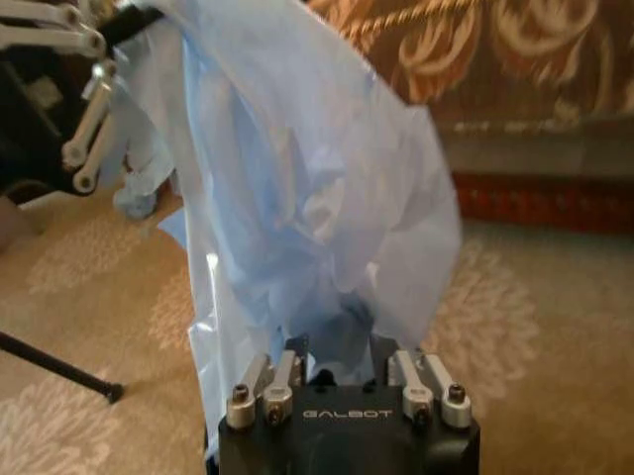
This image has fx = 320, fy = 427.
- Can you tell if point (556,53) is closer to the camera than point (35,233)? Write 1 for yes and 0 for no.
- 1
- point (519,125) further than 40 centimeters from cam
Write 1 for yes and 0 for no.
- 1
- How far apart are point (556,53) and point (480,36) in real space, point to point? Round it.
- about 11 centimeters
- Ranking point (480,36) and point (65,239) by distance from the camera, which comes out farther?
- point (65,239)
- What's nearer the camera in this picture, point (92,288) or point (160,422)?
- point (160,422)
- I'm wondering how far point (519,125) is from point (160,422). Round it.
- about 79 centimeters
